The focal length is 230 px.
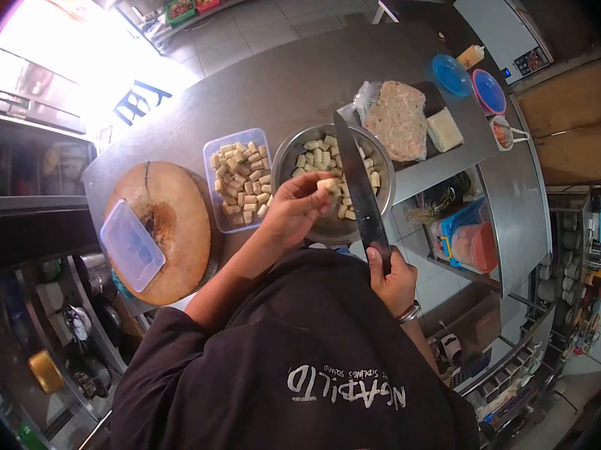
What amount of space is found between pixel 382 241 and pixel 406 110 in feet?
1.400

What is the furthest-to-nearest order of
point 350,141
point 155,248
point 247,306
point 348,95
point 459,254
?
point 459,254
point 348,95
point 155,248
point 247,306
point 350,141

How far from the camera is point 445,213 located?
3.709 ft

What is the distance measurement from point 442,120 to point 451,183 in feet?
2.234

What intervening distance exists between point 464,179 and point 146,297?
1.525 m

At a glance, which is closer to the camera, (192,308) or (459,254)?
(192,308)

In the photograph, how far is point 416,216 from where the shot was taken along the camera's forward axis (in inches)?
53.13

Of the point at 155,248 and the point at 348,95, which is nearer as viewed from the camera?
the point at 155,248

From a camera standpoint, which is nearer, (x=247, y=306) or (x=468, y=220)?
(x=247, y=306)

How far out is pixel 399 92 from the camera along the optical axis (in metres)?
0.530

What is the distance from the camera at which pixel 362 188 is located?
0.955 ft

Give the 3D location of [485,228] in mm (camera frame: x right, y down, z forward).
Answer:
(921, 16, 880)

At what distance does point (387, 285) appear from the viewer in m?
0.331

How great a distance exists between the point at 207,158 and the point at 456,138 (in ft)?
2.275

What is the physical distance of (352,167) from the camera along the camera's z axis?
0.910 feet

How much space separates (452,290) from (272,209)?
1.638 meters

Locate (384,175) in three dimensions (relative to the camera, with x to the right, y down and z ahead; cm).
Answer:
(20.1, -12.0, 52.1)

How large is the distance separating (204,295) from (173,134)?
48.8 centimetres

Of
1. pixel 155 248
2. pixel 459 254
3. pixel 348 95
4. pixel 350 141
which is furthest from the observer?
pixel 459 254

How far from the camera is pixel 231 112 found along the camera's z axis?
58.3cm

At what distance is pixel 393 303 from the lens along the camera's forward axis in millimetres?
326

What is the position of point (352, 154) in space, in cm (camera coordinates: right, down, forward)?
(6.3, -8.5, 26.4)

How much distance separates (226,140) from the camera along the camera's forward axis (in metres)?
0.554
